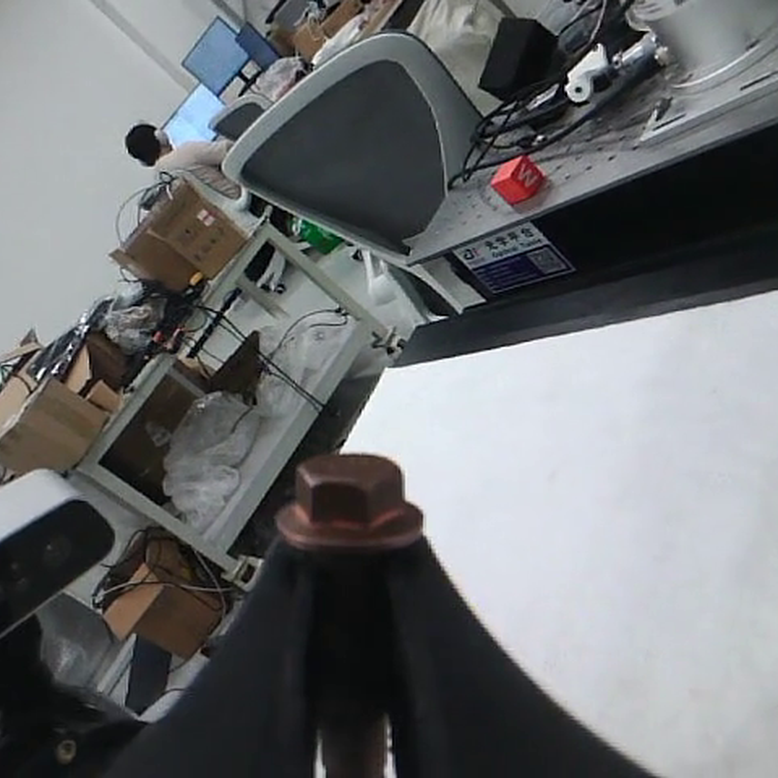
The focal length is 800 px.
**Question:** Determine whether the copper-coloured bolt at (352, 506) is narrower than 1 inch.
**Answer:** yep

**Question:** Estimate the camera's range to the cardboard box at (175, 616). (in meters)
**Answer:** ~2.084 meters

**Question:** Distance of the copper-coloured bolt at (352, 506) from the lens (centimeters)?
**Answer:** ~10.0 centimeters

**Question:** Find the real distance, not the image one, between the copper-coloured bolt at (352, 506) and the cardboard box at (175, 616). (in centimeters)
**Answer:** ~213.8 centimeters

